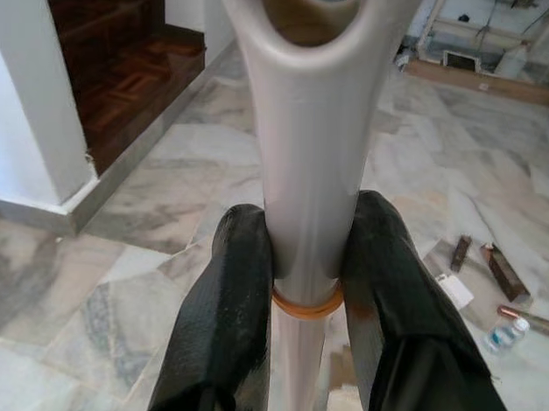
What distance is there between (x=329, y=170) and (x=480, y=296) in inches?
45.71

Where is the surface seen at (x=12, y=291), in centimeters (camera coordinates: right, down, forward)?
(-63.1, 20.8, 86.7)

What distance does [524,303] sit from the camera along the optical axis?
1032mm

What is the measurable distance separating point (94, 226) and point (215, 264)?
3.562ft

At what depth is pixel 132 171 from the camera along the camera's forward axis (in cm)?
122.3

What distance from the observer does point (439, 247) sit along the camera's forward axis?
1152 mm

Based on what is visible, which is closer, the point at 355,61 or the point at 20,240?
the point at 355,61

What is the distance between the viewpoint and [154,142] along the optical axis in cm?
133.7

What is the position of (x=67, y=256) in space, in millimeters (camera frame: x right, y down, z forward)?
(-546, 136, 948)

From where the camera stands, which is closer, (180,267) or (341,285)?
(341,285)

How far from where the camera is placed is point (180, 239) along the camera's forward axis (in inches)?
40.81

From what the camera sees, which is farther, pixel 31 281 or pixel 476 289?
pixel 476 289

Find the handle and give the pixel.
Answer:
[304,153]

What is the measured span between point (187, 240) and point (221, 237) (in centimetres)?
98.5

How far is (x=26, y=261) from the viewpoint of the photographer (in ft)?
3.040

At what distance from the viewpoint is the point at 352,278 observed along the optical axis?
0.082 m

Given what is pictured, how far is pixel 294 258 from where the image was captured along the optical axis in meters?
0.084

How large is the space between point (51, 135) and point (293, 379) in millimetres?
925
